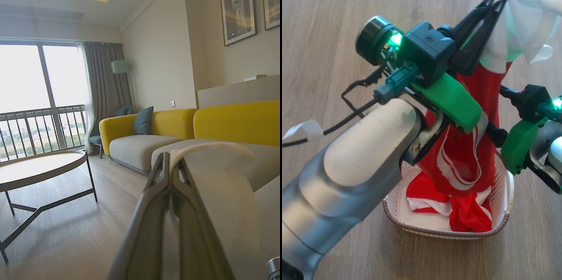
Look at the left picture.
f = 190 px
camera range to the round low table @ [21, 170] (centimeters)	131
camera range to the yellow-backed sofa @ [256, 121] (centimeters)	131
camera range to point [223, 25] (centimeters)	197
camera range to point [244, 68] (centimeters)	184
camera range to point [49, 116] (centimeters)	336
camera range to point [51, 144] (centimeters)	341
